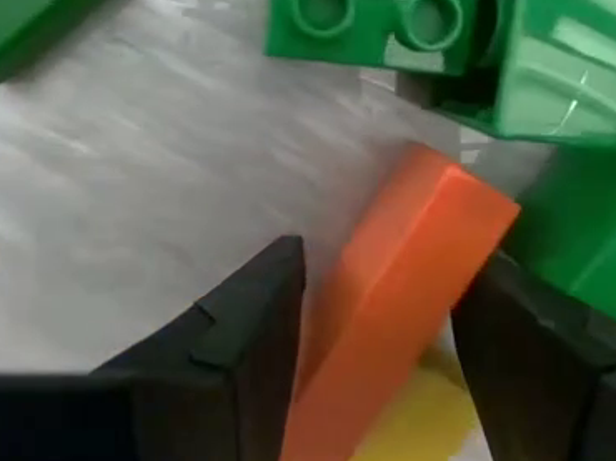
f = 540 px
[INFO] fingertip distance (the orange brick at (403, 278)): 21 mm.
